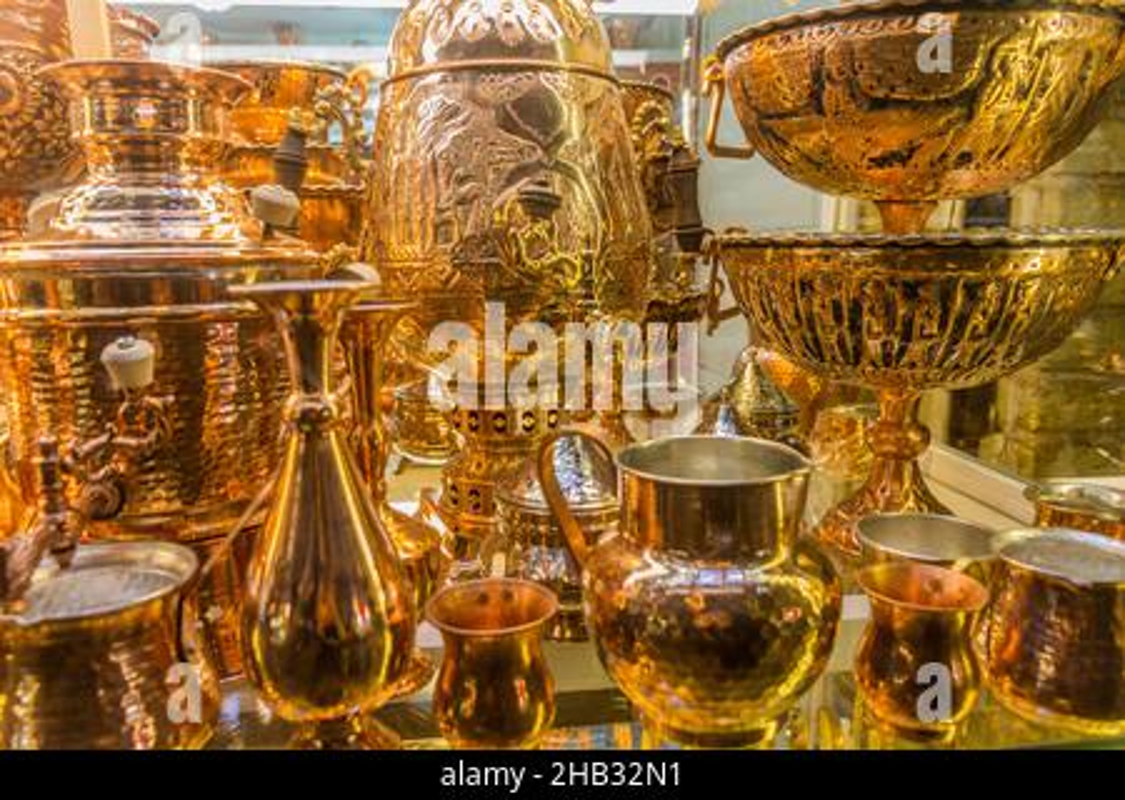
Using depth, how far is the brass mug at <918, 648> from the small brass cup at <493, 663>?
24.0 centimeters.

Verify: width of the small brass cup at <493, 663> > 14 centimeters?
No.

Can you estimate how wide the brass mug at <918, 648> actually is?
6.6 centimeters.

